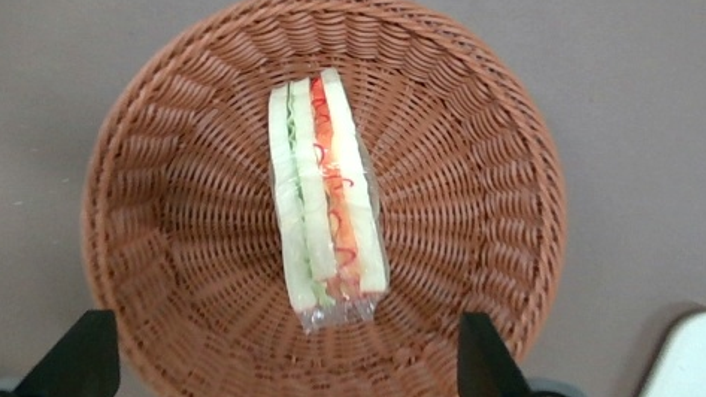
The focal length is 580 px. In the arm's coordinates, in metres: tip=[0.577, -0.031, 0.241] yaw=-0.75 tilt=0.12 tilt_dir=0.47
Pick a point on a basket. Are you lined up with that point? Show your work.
Basket: pixel (184, 263)
Where the gripper would land: (299, 227)
Offset right in the image: about -0.079 m
Offset up in the image: about -0.044 m
Image right, in the arm's axes = (cos(yaw), sin(yaw)) = (cos(-0.75), sin(-0.75)) = (0.732, -0.682)
Image up, in the arm's axes = (-sin(yaw), cos(yaw)) = (0.682, 0.732)
Move = offset right * image right + offset up * image up = -0.079 * (0.732, -0.682) + (-0.044) * (0.682, 0.732) = (-0.088, 0.022) m
Goal = tip + move = (0.577, -0.031) + (-0.088, 0.022) = (0.489, -0.009) m
Length of the move = sqrt((-0.088)^2 + 0.022^2) = 0.091 m
Lined up (within 0.02 m)? 0.091 >= 0.02, so no
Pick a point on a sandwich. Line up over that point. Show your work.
Sandwich: pixel (324, 205)
Where the gripper would land: (299, 227)
Offset right in the image: about 0.013 m
Offset up in the image: about 0.011 m
Image right, in the arm's axes = (cos(yaw), sin(yaw)) = (cos(-0.75), sin(-0.75)) = (0.732, -0.682)
Image up, in the arm's axes = (-sin(yaw), cos(yaw)) = (0.682, 0.732)
Move = offset right * image right + offset up * image up = 0.013 * (0.732, -0.682) + 0.011 * (0.682, 0.732) = (0.017, -0.001) m
Goal = tip + move = (0.577, -0.031) + (0.017, -0.001) = (0.594, -0.032) m
Length of the move = sqrt(0.017^2 + (-0.001)^2) = 0.017 m
Lined up before moving (within 0.02 m)? 0.017 < 0.02, so yes
